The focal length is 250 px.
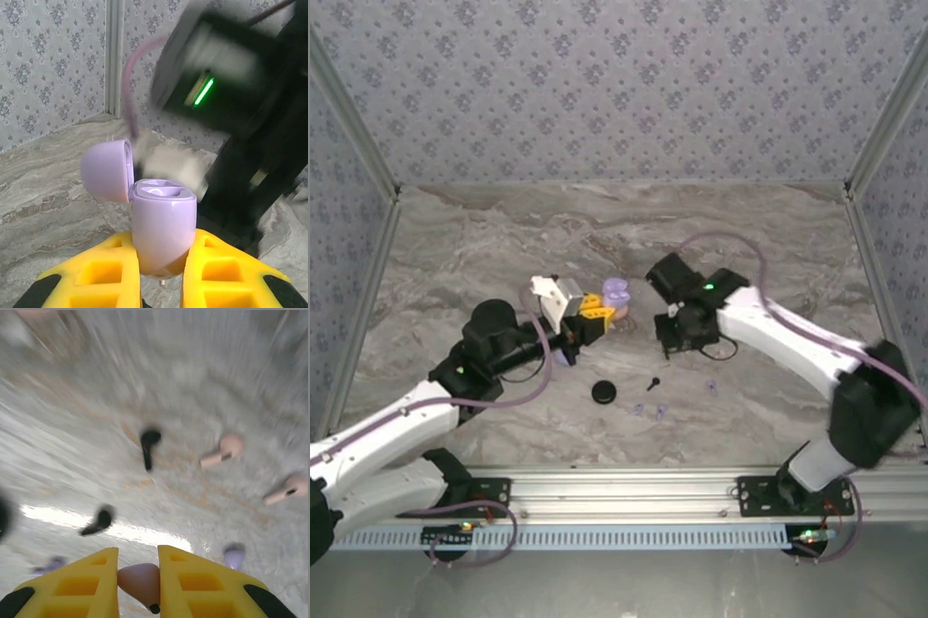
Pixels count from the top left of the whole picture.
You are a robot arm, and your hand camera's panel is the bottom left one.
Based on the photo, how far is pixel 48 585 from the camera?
2.53 inches

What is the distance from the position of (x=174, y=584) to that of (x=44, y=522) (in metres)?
0.178

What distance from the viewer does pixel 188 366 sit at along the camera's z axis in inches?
7.27

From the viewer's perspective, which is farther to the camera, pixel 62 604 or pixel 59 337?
pixel 59 337

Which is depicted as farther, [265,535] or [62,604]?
[265,535]

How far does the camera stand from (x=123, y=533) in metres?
0.210

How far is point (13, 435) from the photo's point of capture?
0.197 meters

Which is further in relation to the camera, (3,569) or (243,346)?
(3,569)

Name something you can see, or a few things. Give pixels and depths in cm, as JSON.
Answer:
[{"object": "pale pink earbud", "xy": [139, 578], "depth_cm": 8.4}]

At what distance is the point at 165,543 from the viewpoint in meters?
0.210

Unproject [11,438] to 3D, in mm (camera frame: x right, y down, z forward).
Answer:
(-118, -21, 197)

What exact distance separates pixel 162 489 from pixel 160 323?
123 millimetres

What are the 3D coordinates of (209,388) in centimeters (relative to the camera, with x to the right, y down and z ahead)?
(4.0, -5.6, 18.7)

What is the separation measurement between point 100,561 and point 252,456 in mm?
152

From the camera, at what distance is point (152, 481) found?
20.1 centimetres

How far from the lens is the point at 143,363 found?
185 mm

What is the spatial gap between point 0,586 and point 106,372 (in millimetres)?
217

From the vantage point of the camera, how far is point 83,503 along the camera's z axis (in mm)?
206
